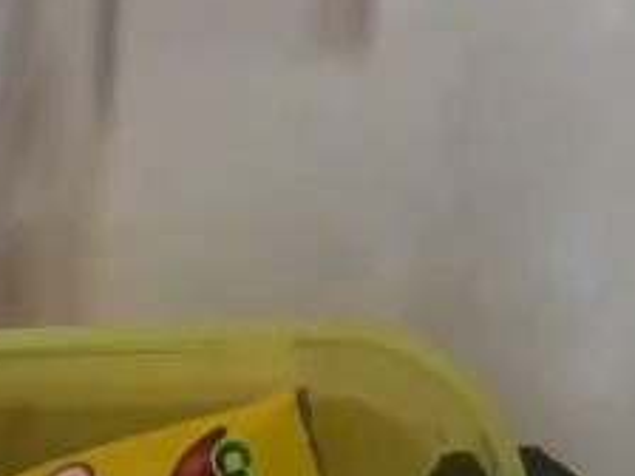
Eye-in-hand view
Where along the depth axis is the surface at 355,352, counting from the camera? Depth: 5.0 in.
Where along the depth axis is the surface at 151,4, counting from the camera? Depth: 6.1 in.
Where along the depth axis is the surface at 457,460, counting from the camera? Depth: 3.9 in.
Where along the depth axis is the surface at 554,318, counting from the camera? Depth: 5.6 in.
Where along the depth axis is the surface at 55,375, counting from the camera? Depth: 5.2 in.
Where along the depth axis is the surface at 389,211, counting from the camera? Depth: 5.8 in.
